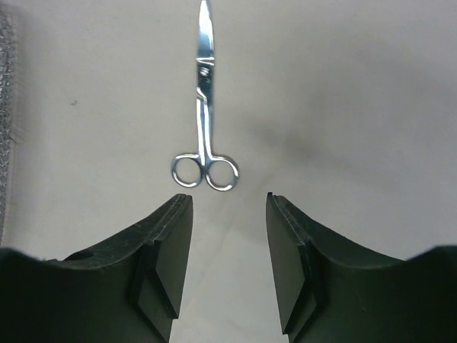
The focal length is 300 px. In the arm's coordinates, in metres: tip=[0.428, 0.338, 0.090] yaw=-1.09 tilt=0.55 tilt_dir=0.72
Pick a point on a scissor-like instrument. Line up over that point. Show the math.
Scissor-like instrument: at (204, 158)
Spot straight below the gripper: (239, 150)
Gap right in the picture ≈ -0.027 m
Gap up in the picture ≈ -0.008 m
Picture right, in the arm's axes = (cos(yaw), sin(yaw)) = (cos(-1.09), sin(-1.09)) = (0.462, -0.887)
Picture up, in the arm's axes = (-sin(yaw), cos(yaw)) = (0.887, 0.462)
Move = gap right × picture right + gap up × picture up = -0.027 × (0.462, -0.887) + (-0.008) × (0.887, 0.462) = (-0.020, 0.020) m
Target = tip + move = (0.428, 0.338) + (-0.020, 0.020) = (0.408, 0.358) m
Distance to move = √((-0.020)² + 0.020²) = 0.028 m
Lined up already (within 0.02 m)? 0.028 ≥ 0.02, so no
